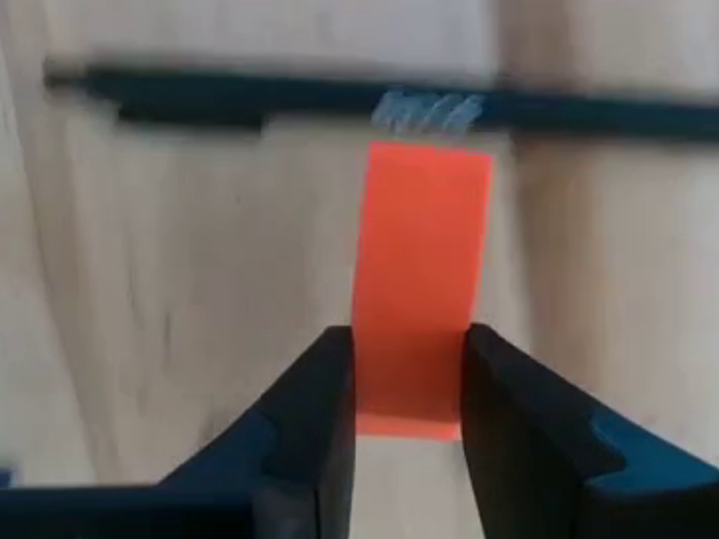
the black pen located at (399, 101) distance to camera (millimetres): 124
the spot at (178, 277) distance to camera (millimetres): 134
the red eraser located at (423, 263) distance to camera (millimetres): 96
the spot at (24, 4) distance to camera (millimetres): 128
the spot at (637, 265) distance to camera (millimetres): 130
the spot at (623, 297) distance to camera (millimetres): 131
